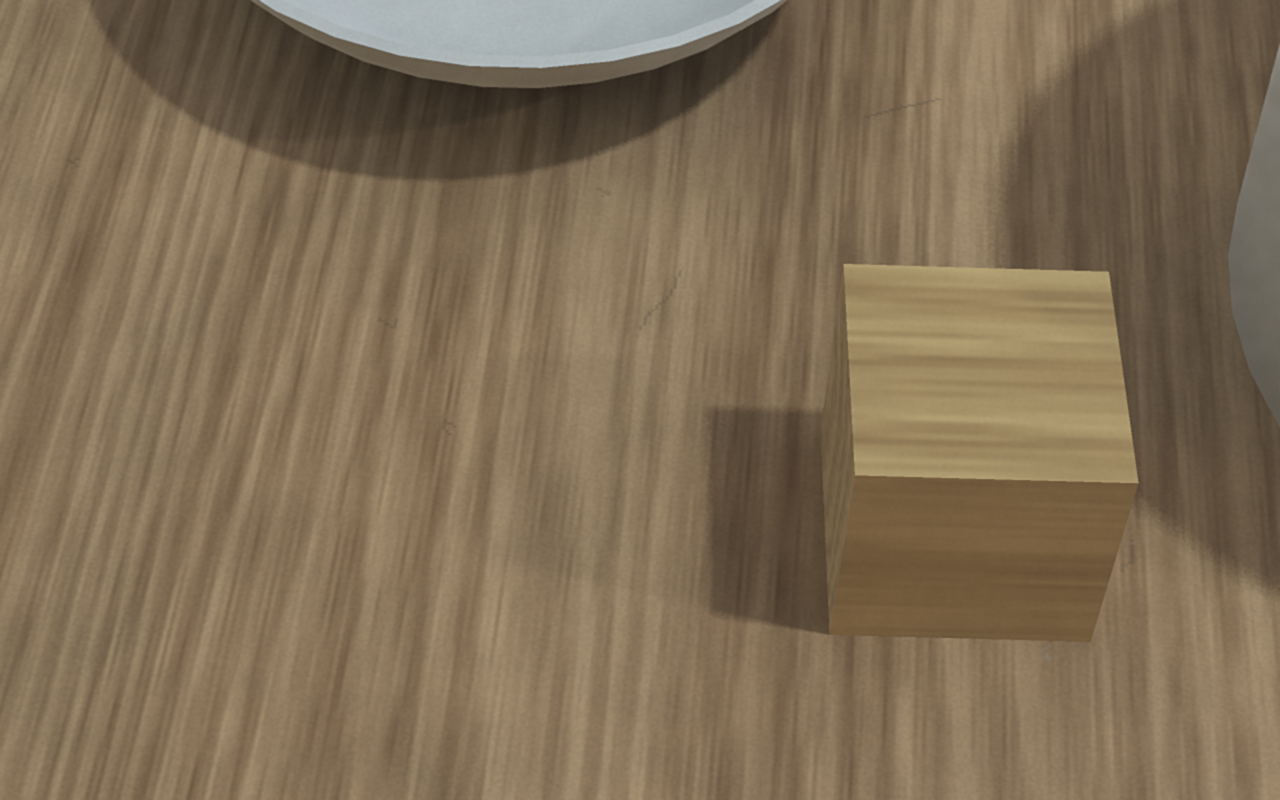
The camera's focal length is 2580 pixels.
Input: Which is at less depth: the spot at pixel (730, 247) or the cube at (974, 453)?
Output: The cube at (974, 453).
Input: Where along the depth axis is the spot at pixel (956, 510), counting from the camera?
Output: About 16.1 inches.
Input: Guess how far the spot at pixel (670, 662) is from the lens.
Output: About 17.0 inches.
Input: what depth is the spot at pixel (996, 779) at
Output: About 16.5 inches.
Input: If I'm looking through this camera, how far away is the spot at pixel (835, 490)?
Output: About 17.1 inches.
